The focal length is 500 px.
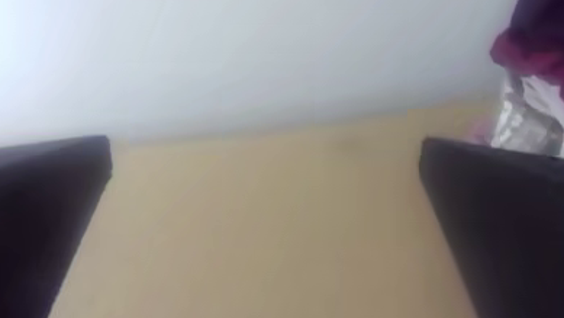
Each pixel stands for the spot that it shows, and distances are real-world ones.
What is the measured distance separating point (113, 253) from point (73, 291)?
6.0 cm

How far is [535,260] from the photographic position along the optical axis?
7.1 cm

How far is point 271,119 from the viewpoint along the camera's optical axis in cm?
71.4

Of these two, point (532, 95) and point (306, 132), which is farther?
point (306, 132)

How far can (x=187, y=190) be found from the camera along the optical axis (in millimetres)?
545

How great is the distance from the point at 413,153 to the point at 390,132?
0.05 meters

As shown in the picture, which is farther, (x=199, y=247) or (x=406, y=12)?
(x=406, y=12)

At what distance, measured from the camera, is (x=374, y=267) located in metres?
0.40

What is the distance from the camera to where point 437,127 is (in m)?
0.53

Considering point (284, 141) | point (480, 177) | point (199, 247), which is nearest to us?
point (480, 177)

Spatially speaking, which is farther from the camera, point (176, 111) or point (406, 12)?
point (176, 111)

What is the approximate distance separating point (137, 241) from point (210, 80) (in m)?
0.28

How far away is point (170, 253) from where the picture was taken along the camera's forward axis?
47.1 cm

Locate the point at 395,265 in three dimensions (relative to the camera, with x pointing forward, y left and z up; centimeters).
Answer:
(39.9, -9.1, -9.0)

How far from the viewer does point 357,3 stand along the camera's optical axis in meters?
0.59

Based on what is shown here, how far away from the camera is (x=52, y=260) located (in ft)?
0.29

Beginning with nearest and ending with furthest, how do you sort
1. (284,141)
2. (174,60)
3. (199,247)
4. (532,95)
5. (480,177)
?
(480,177) → (532,95) → (199,247) → (284,141) → (174,60)

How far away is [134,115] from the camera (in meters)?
0.75

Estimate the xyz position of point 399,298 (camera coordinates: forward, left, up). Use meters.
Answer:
(0.370, -0.089, -0.111)

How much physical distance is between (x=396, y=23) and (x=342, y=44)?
0.07 m

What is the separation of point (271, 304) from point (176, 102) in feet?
1.34

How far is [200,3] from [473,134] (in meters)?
0.38

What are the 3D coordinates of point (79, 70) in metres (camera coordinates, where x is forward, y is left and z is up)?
(0.720, 0.315, 0.126)
